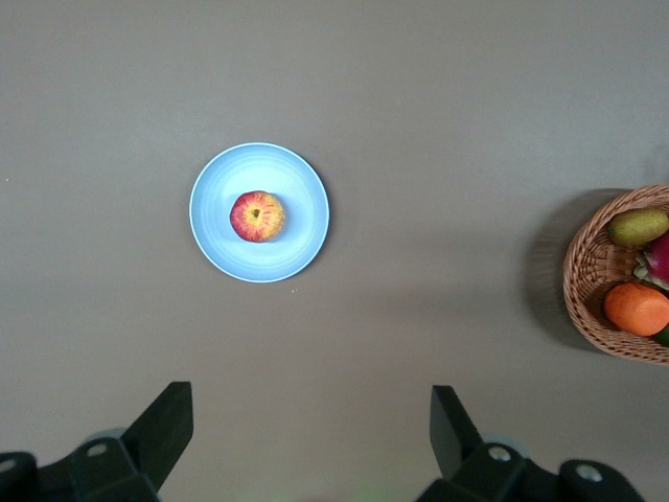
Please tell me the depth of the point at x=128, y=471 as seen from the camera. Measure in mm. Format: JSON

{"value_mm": 92}

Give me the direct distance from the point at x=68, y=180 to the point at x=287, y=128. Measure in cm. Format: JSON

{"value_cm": 33.4}

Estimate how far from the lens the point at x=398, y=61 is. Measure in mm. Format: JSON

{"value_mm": 562}

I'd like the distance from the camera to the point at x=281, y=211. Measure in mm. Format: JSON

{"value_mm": 544}

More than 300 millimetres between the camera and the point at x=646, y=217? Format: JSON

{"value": true}

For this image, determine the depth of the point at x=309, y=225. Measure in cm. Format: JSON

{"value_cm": 58.8}

